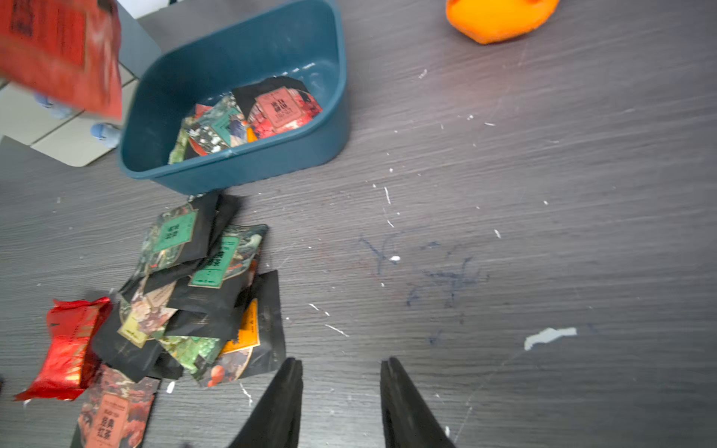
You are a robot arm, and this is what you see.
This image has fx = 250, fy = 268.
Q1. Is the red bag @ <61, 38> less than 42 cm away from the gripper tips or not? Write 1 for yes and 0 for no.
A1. 1

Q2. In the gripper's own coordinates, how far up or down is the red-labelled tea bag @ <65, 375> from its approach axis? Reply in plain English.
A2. Go 13.0 cm down.

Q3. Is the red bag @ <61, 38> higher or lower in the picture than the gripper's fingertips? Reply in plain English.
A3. In the picture, the red bag @ <61, 38> appears higher than the gripper's fingertips.

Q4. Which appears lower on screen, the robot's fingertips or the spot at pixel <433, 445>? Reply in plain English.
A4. The spot at pixel <433, 445> is lower in the camera image.

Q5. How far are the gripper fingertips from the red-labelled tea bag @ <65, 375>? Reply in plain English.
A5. It measures 30.3 cm.

